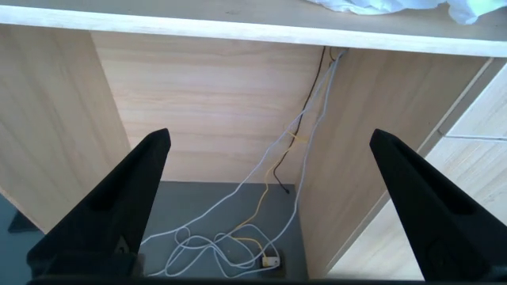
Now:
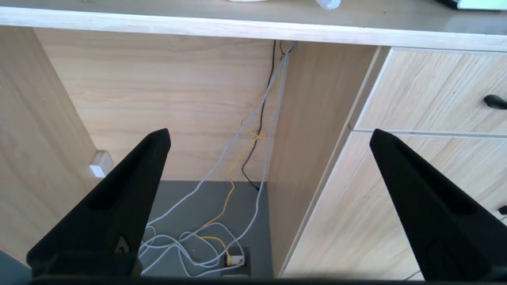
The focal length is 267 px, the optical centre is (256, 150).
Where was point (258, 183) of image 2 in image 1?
[290, 185]
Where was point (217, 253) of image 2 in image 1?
[252, 255]
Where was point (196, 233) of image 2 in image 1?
[230, 235]
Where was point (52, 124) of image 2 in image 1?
[100, 125]
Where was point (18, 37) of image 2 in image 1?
[79, 40]
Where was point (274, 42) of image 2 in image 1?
[324, 48]
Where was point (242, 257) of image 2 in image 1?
[277, 259]
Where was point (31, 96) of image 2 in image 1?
[86, 98]
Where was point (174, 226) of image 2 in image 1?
[209, 227]
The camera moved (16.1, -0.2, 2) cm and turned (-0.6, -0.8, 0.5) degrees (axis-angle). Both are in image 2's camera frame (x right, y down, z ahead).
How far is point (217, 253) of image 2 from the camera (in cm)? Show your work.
In image 1: (252, 255)
Lens distortion: small
Corrected for the turn = (252, 255) rotated by (0.6, 0.8, -0.5) degrees = (257, 252)
Parallax in x = 257 - 217 = 40 px
Pixels from centre = 257 - 256 = 1 px
Depth = (focal length * move right - pixels from centre * move ahead) / parallax = (267 * 16.1 - 1 * 2) / 40 = (4298.7 - 2) / 40 = 4296.7 / 40 = 107.4 cm
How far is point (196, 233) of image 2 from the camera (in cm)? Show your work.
In image 1: (230, 235)
Lens distortion: small
Corrected for the turn = (230, 235) rotated by (0.6, 0.8, -0.5) degrees = (235, 232)
Parallax in x = 235 - 196 = 39 px
Pixels from centre = 235 - 256 = -21 px
Depth = (focal length * move right - pixels from centre * move ahead) / parallax = (267 * 16.1 - (-21) * 2) / 39 = (4298.7 - (-42)) / 39 = 4340.7 / 39 = 111.3 cm
